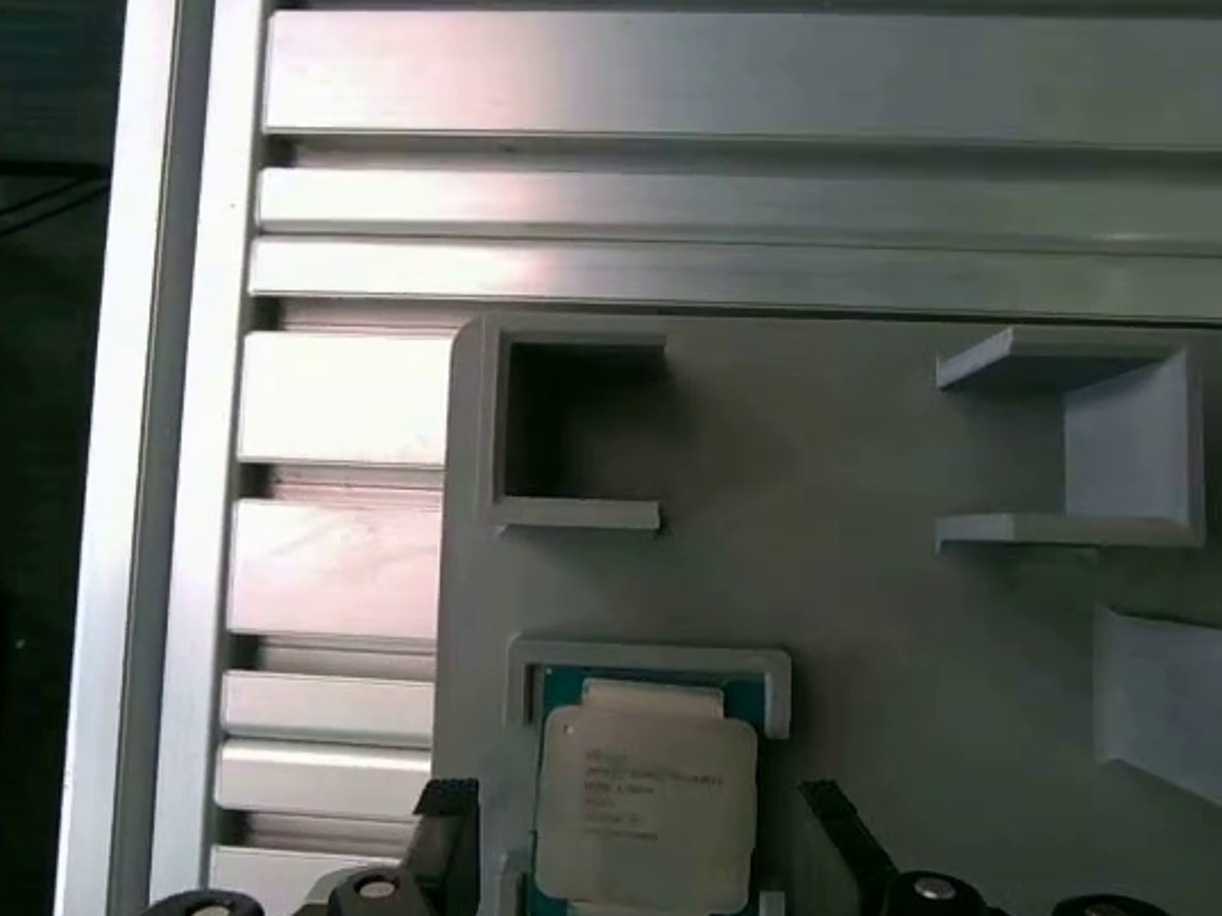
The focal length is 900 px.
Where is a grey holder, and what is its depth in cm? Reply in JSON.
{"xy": [1132, 391], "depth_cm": 16.7}
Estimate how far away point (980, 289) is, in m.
0.20
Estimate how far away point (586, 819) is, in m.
0.18
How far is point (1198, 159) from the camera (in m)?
0.20
